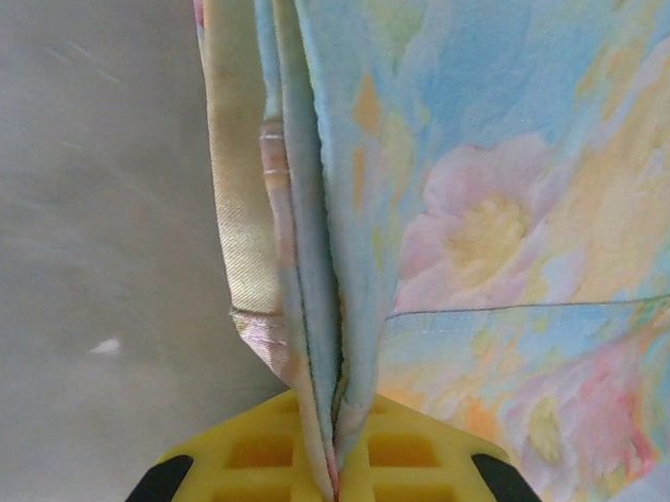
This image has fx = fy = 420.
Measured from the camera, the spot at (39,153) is 6.7 centimeters away.
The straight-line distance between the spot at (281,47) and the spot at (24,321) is 6.8 centimeters.
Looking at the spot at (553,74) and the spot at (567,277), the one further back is the spot at (567,277).
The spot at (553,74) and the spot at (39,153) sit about 11.3 centimeters from each other.
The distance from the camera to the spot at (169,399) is 9.6 centimeters.
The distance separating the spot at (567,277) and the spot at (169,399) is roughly 12.2 centimeters.
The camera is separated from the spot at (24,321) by 7.6 centimeters.
